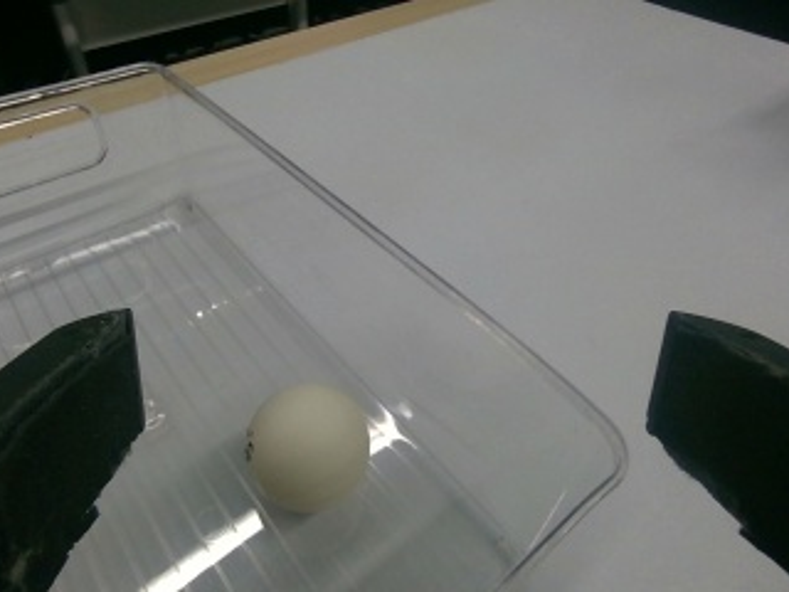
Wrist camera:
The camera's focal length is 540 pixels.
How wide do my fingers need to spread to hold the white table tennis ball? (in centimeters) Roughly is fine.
Approximately 4 cm.
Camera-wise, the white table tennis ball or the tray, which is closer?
The white table tennis ball.
